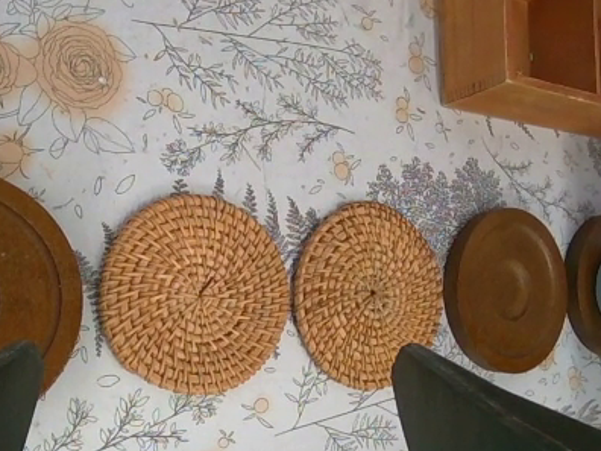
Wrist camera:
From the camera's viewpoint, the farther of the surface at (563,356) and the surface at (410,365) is the surface at (563,356).
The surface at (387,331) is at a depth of 34.5 centimeters.
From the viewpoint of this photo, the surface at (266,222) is 31.5 centimeters away.
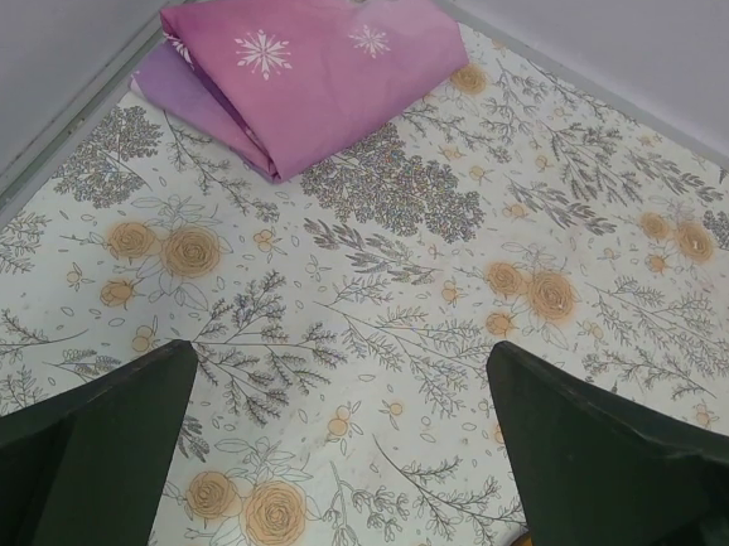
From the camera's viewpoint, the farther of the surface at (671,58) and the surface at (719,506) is the surface at (671,58).
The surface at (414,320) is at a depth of 35.9 centimeters.
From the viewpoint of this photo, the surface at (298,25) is 38.0 centimeters away.
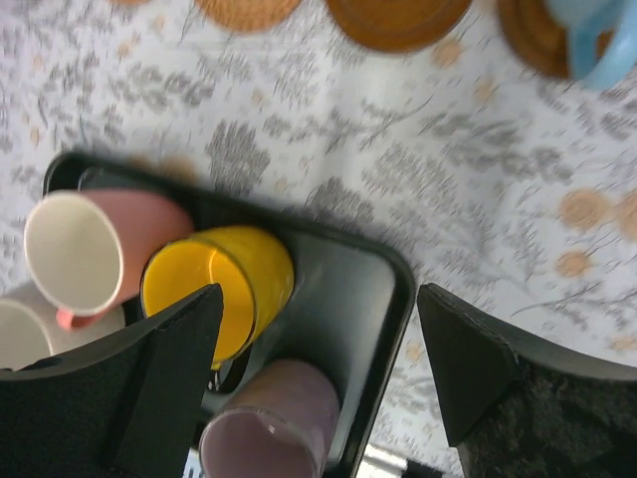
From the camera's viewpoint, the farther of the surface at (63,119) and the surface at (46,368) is the surface at (63,119).
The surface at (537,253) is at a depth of 27.7 centimeters.
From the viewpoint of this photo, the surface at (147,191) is 34.8 centimeters away.
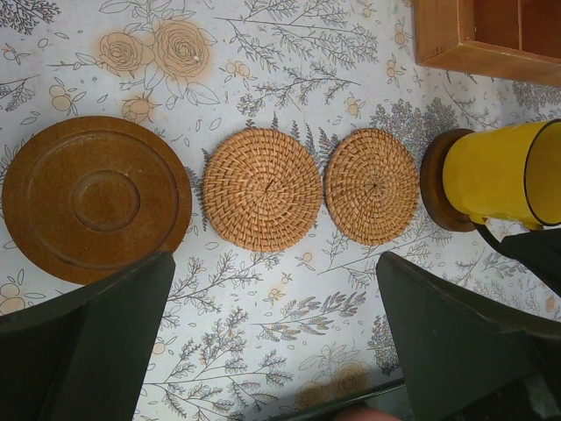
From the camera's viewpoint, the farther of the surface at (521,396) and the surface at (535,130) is the surface at (535,130).
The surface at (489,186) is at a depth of 29.0 centimeters.
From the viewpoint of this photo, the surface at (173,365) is 24.7 centimeters away.
